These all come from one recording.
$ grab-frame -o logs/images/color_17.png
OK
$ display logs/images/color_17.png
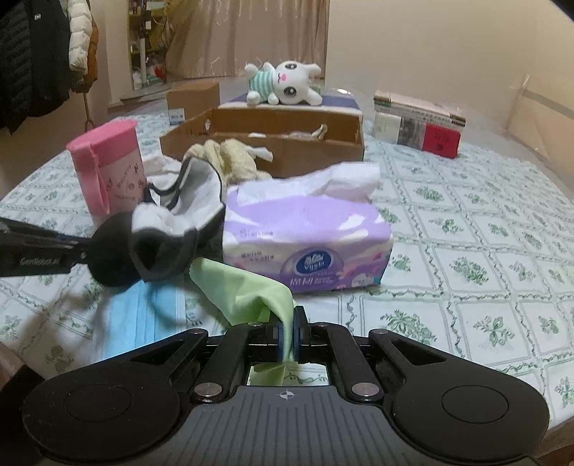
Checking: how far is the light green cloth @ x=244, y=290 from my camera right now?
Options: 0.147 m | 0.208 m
0.147 m
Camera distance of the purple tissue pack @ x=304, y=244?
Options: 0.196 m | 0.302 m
0.196 m
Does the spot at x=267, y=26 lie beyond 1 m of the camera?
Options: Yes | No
Yes
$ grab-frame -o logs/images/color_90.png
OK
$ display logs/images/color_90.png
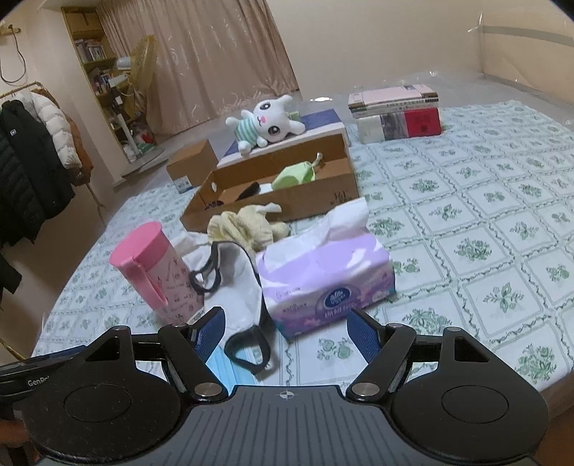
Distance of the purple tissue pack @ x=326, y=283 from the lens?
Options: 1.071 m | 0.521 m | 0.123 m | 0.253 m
0.253 m
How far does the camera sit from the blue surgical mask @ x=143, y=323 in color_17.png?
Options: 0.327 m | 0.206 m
0.206 m
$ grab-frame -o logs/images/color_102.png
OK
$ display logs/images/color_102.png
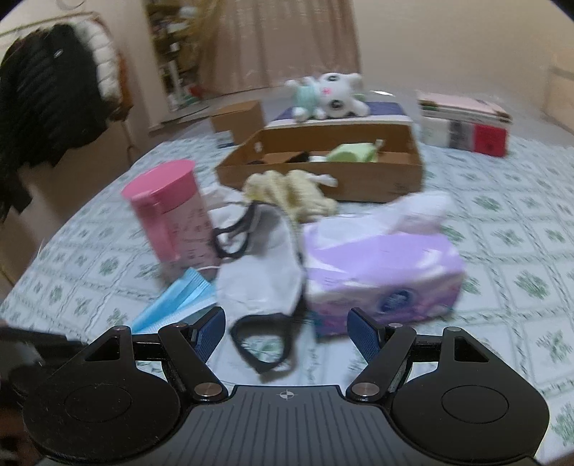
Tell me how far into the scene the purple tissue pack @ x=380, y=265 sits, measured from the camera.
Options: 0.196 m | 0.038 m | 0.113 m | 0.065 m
0.196 m
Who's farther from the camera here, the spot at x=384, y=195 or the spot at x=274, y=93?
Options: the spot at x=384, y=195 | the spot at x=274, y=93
the spot at x=274, y=93
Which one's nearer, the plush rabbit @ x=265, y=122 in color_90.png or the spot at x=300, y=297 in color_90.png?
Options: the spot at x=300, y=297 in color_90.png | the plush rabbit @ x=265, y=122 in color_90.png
the spot at x=300, y=297 in color_90.png
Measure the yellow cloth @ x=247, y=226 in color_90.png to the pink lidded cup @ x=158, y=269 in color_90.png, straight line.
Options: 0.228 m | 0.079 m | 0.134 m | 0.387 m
0.134 m
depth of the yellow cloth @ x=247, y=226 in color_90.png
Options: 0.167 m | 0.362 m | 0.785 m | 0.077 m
0.362 m
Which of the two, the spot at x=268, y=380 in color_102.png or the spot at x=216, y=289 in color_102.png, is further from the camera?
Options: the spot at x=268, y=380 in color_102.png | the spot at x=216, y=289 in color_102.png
the spot at x=216, y=289 in color_102.png
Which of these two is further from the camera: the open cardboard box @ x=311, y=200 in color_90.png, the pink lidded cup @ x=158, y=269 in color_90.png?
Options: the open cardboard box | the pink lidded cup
the open cardboard box
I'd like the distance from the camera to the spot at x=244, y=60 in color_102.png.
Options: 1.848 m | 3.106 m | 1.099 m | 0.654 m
1.848 m
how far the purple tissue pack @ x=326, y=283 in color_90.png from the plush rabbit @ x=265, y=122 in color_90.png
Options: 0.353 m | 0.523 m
0.523 m
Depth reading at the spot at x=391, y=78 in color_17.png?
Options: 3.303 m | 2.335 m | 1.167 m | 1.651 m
1.167 m
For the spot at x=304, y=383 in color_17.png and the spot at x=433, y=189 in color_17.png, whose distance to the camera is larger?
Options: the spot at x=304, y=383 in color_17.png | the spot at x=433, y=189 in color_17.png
the spot at x=433, y=189 in color_17.png
